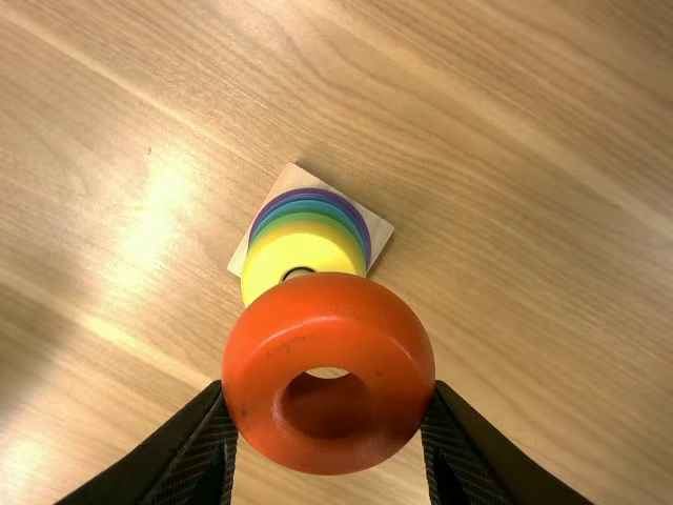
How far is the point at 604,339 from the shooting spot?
1.008 feet

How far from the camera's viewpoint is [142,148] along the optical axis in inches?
11.02

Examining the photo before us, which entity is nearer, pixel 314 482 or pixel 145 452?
pixel 145 452

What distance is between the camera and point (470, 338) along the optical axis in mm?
306

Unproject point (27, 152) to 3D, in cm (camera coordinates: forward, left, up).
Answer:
(27.9, 20.9, 7.1)

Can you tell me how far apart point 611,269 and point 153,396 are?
0.356 metres

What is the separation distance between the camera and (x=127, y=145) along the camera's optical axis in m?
0.280

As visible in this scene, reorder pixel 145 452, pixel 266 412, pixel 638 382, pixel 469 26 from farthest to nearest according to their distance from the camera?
pixel 638 382 > pixel 469 26 > pixel 266 412 > pixel 145 452

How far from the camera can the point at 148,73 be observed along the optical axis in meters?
0.272

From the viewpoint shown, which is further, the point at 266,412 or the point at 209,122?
the point at 209,122

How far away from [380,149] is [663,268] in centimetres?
22.8

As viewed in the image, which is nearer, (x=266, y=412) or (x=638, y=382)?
(x=266, y=412)

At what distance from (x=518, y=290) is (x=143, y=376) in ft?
0.945

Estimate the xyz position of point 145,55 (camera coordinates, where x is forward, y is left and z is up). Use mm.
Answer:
(270, 123, 133)

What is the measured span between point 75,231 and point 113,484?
0.285 metres

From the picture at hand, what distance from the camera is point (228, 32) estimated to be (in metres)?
0.268

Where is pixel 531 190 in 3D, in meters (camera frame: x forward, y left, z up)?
(0.288, -0.143, 0.045)

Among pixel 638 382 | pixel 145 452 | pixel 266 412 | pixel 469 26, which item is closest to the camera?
pixel 145 452

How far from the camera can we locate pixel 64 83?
27.2 centimetres

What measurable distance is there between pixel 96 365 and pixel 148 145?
0.169 meters

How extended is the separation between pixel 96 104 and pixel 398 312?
282 millimetres

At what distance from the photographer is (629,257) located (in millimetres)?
297

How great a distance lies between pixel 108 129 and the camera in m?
0.278
